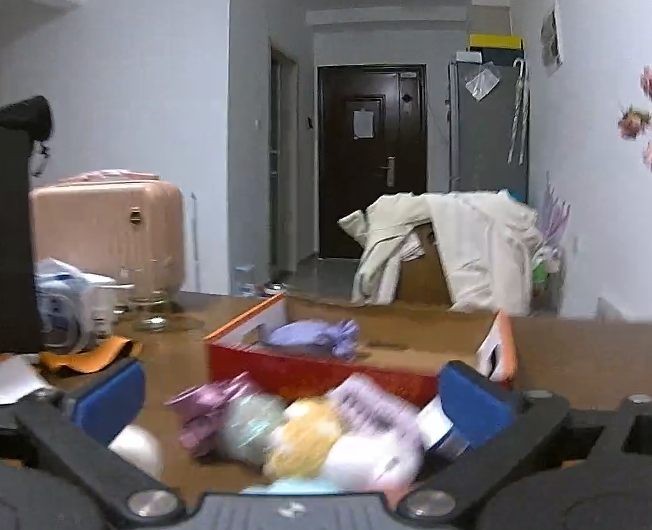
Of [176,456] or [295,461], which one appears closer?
[295,461]

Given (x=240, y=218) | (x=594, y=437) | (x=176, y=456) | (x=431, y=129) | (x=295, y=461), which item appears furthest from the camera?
(x=431, y=129)

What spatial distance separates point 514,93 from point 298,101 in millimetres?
2222

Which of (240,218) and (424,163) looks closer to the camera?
(240,218)

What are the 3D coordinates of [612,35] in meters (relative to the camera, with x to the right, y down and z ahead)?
(1.005, -0.776, 1.272)

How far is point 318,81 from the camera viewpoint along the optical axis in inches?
191.42

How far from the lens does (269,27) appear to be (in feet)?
11.501

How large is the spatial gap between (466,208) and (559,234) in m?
1.148

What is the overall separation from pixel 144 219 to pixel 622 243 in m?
1.414

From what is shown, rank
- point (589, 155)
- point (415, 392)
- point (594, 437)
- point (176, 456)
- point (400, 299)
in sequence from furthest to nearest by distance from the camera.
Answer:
point (589, 155) → point (400, 299) → point (415, 392) → point (176, 456) → point (594, 437)

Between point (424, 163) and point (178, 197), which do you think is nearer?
point (178, 197)

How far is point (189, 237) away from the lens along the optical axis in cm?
312.3

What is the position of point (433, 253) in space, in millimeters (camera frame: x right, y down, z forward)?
(312, -33, 1347)

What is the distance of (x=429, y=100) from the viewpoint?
464.7cm

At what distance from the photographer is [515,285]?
4.058 ft

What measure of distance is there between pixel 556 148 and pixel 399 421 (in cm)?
228.9

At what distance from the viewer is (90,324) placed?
0.676 m

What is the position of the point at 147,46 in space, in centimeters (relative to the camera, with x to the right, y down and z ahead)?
(-124.3, -154.6, 291.9)

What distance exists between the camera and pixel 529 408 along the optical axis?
93 millimetres

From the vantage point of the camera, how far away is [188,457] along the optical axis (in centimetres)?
39.6

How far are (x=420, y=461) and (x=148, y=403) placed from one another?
30.8cm

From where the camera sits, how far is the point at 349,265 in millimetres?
4826

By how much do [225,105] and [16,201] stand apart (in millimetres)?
2564
